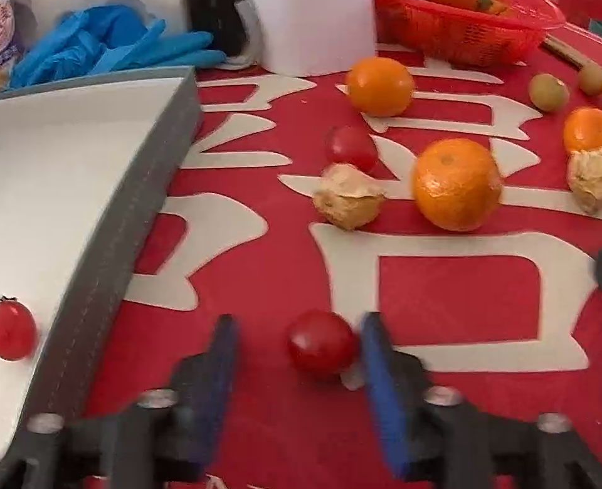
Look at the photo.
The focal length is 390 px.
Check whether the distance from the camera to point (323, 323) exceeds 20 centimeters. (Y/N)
N
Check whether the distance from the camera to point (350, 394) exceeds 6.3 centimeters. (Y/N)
Y
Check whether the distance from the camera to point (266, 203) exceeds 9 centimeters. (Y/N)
Y
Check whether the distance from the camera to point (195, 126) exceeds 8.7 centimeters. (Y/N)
Y
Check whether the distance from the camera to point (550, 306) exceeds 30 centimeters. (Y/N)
N
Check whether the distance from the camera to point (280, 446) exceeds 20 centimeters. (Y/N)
N
